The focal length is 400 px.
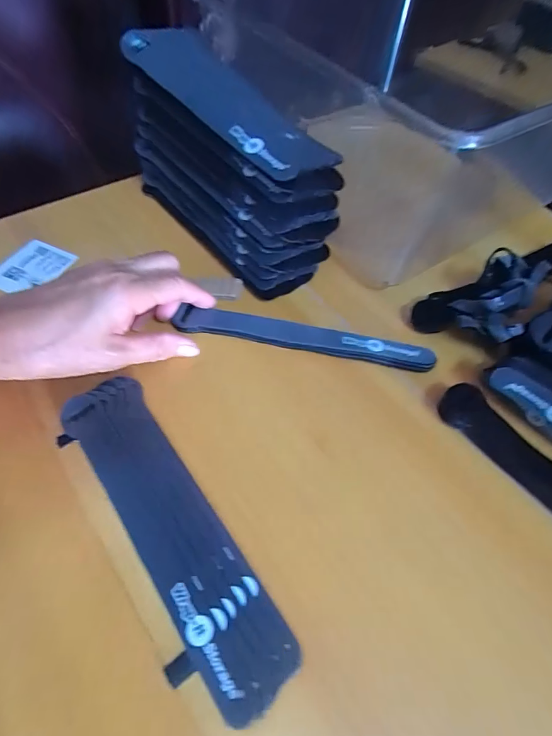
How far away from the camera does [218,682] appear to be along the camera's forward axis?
188mm

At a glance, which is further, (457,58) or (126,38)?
(457,58)

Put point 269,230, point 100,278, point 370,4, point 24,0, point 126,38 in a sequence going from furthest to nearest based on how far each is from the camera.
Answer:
point 370,4
point 24,0
point 126,38
point 269,230
point 100,278

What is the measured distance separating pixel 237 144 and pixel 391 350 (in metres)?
0.179

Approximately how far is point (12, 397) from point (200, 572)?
16.9cm

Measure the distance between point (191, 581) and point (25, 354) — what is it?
15.1 centimetres

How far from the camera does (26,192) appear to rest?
1.531ft

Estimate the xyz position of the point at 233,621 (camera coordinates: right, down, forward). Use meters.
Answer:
(-0.021, 0.128, 0.200)

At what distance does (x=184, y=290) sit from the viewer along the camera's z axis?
273mm

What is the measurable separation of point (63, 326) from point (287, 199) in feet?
0.530

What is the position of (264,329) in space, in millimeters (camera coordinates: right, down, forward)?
(-9, -29, 297)

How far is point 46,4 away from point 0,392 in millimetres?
388

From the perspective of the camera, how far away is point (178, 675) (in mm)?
190

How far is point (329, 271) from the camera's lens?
0.350 metres

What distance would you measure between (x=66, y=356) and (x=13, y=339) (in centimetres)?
2.7

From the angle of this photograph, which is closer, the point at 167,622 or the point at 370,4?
the point at 167,622

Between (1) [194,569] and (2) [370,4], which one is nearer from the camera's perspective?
(1) [194,569]

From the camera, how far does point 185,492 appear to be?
0.237 metres

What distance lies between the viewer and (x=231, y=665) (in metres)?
0.191

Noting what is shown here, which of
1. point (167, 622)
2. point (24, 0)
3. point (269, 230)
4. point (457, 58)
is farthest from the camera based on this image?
point (457, 58)

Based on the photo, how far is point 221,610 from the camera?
0.662 feet

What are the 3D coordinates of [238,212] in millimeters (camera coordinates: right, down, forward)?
(-29, -121, 307)

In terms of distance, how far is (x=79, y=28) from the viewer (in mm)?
399
